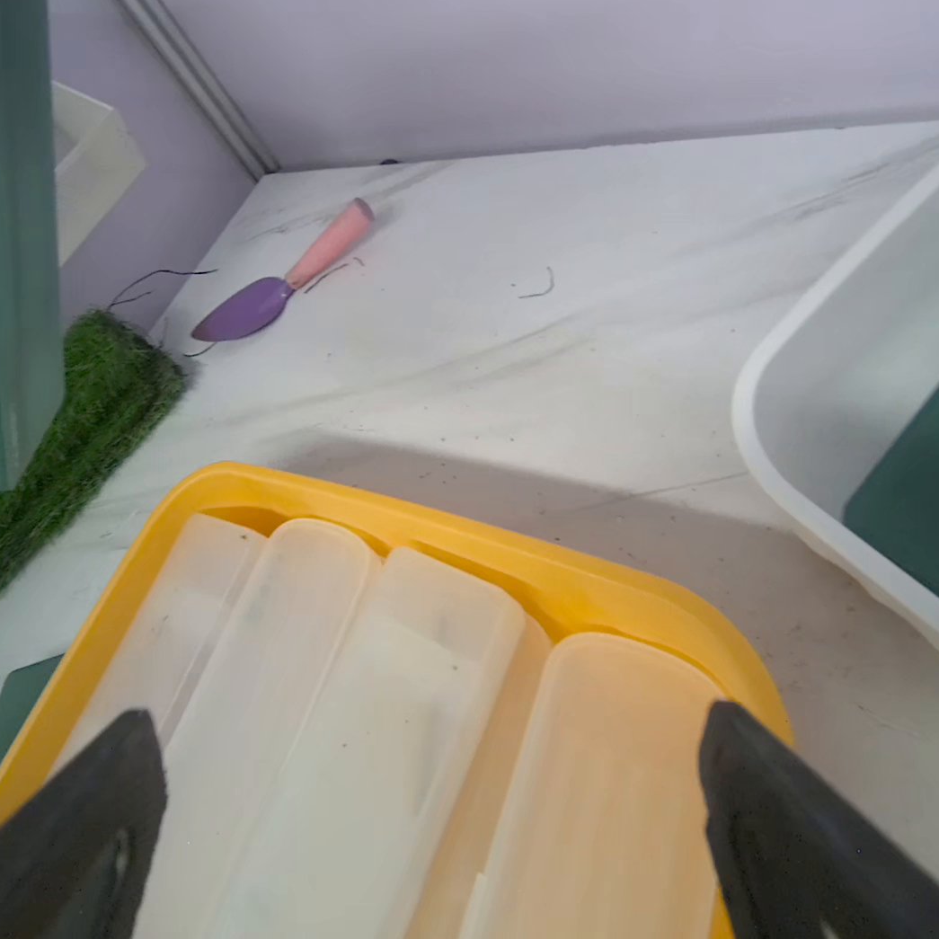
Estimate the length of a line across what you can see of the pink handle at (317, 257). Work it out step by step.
True span ≈ 10.5 cm
Edge pixels: (289, 286), (368, 207)
Apparent span = √((368 − 289)² + (286 − 207)²) = 112 px
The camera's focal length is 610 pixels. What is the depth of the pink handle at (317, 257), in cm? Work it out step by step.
Depth = focal length × true span ÷ apparent span = 610 × 10.5 ÷ 112 = 57.2 cm
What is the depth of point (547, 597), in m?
0.26
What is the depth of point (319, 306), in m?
0.55
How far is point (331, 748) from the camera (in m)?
0.26
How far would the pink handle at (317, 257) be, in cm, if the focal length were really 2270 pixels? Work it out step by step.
Depth = focal length × true span ÷ apparent span = 2270 × 10.5 ÷ 112 = 212.8 cm
